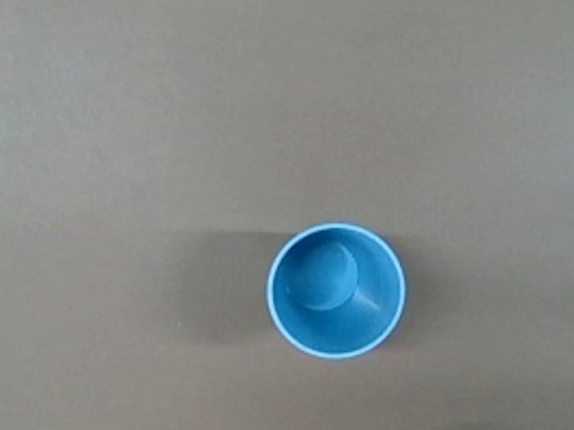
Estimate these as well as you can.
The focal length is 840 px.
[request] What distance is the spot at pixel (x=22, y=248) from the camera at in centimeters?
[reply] Around 60 centimetres
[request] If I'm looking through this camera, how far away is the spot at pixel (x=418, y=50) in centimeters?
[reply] Around 62 centimetres
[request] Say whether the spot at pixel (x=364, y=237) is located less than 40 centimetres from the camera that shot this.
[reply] No
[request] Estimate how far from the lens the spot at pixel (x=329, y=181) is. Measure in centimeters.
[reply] Around 62 centimetres
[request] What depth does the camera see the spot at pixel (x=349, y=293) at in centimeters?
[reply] Around 62 centimetres
